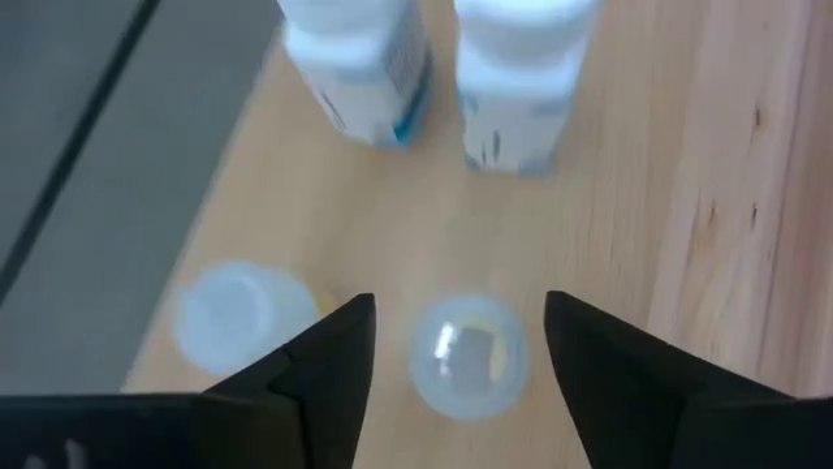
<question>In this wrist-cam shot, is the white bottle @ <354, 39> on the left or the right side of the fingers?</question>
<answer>left</answer>
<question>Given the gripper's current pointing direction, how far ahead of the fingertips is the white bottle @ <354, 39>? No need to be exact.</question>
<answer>about 0.05 metres</answer>
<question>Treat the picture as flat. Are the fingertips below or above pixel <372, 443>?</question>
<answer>above</answer>
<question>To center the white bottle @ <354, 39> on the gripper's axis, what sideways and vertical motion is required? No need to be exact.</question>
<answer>left by 0.03 metres, up by 0.07 metres</answer>
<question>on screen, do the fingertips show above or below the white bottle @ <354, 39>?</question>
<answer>below</answer>
